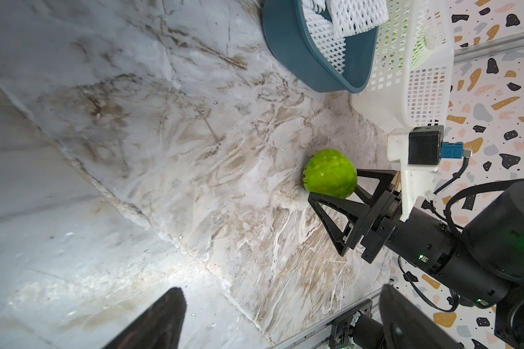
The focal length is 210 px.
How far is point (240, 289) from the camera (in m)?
0.249
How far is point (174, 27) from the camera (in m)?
0.171
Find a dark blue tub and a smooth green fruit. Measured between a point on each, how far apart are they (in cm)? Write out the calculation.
Dark blue tub: at (289, 39), depth ≈ 20.8 cm
Smooth green fruit: at (329, 174), depth ≈ 26.2 cm
Gap in the image plane ≈ 13.8 cm
Depth gap = 26.2 - 20.8 = 5.4 cm
Straight-line distance = √(gap in the image plane² + depth gap²) = √(13.8² + 5.4²) = 14.8 cm
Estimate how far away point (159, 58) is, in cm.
16.6
